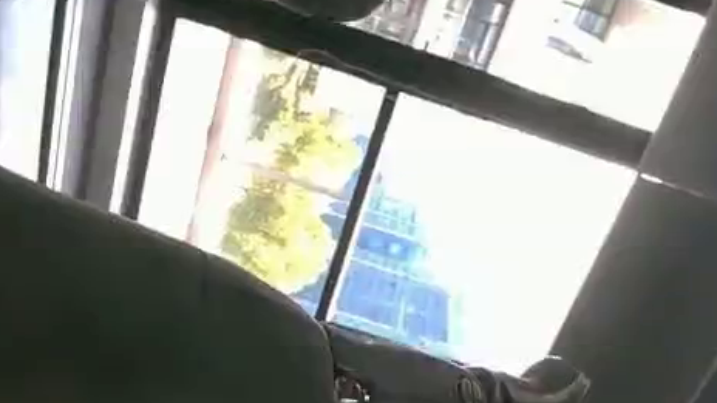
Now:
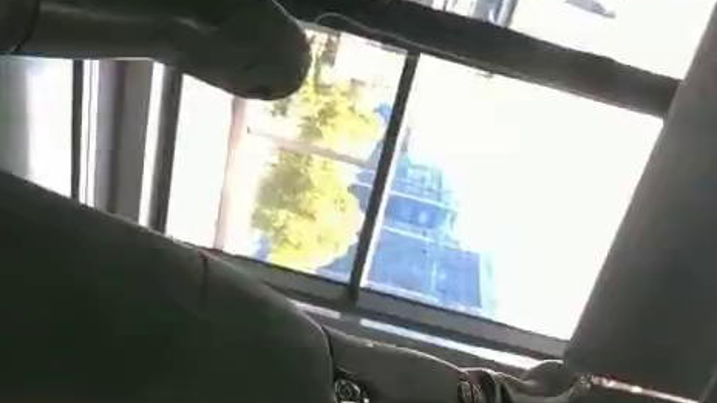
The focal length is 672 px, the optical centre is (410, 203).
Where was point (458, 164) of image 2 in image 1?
[432, 200]
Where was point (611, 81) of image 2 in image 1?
[586, 130]
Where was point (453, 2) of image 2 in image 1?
[435, 40]
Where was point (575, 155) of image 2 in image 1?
[548, 196]
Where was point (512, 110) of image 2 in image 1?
[488, 149]
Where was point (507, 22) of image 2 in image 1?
[487, 62]
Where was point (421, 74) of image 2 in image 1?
[399, 109]
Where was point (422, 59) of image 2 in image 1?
[401, 97]
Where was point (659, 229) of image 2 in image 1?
[627, 274]
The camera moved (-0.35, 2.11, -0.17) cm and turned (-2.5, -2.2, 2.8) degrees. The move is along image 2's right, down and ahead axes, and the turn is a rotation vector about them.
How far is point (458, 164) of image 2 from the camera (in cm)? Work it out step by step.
Match in image 1: (432, 200)
Lens distortion: small
Corrected for the turn = (432, 200) rotated by (2.5, 2.2, -2.8) degrees = (457, 169)
Parallax in y = 169 - 164 = 5 px, too small to triangulate
Depth by eye ≈ 296.5 cm
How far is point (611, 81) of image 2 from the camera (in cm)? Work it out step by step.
Match in image 1: (586, 130)
Lens distortion: small
Corrected for the turn = (586, 130) rotated by (2.5, 2.2, -2.8) degrees = (610, 90)
Parallax in y = 90 - 81 = 9 px, too small to triangulate
Depth by eye ≈ 272.6 cm
